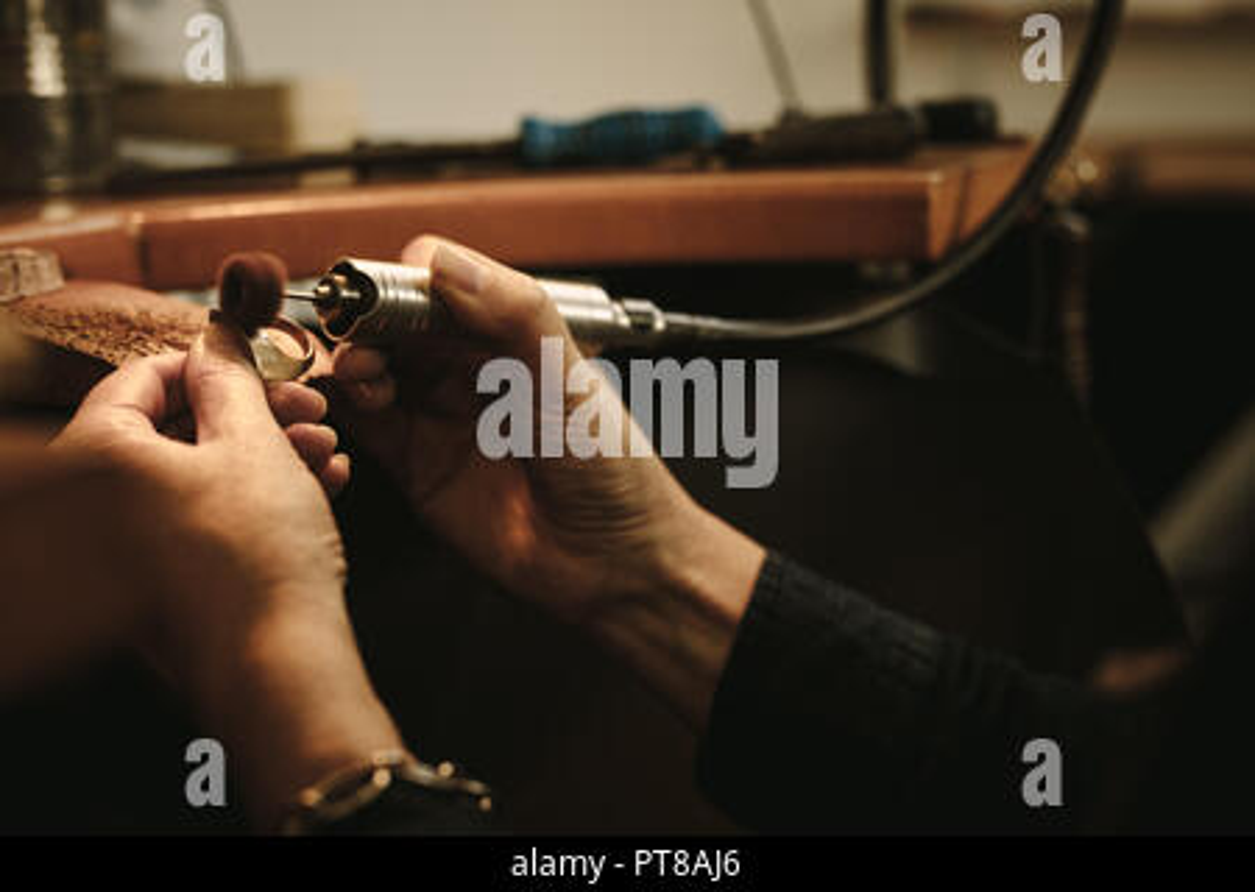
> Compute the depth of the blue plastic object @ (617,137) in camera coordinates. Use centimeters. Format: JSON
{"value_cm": 102.3}
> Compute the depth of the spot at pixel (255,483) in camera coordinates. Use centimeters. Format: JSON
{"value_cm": 62.7}
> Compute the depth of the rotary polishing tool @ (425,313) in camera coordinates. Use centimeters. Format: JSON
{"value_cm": 69.0}
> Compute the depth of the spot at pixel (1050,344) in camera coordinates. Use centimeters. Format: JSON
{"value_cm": 106.1}
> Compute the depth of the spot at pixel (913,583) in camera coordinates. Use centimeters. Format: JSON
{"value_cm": 98.9}
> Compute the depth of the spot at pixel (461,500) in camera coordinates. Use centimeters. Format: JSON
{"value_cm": 84.4}
